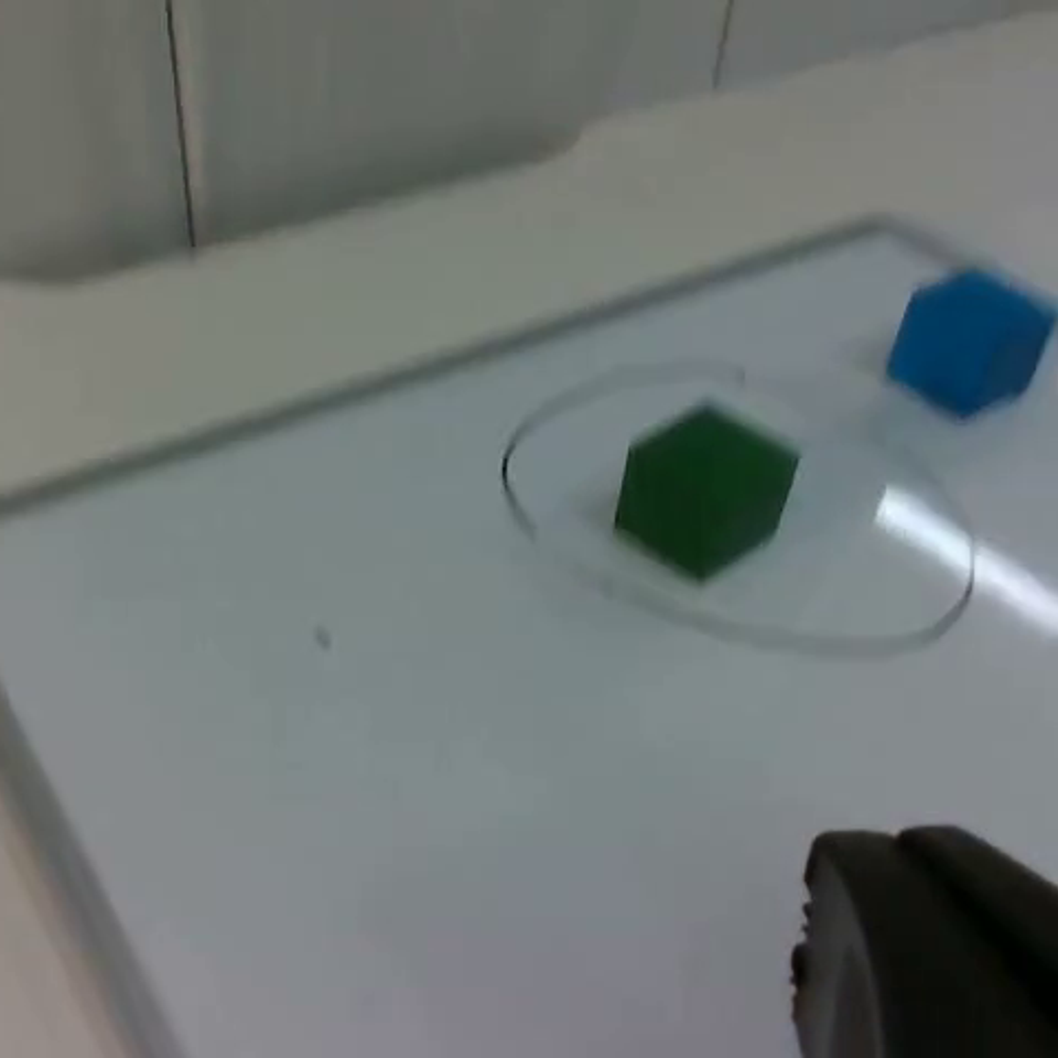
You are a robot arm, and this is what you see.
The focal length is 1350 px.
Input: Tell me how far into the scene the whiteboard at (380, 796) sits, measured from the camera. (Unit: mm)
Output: 483 mm or so.
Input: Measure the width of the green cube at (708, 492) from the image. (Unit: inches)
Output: Roughly 2.9 in.
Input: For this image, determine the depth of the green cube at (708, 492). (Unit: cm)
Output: About 53.7 cm from the camera.
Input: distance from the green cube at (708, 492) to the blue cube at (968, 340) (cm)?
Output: My estimate is 19.1 cm.
